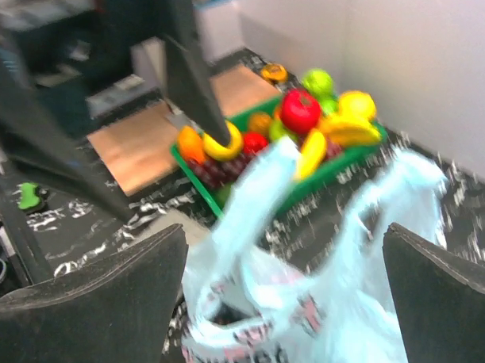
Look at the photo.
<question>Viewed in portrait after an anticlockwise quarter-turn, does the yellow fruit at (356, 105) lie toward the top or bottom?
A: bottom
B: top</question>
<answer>B: top</answer>
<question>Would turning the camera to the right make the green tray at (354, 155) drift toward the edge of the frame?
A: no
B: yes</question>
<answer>A: no</answer>
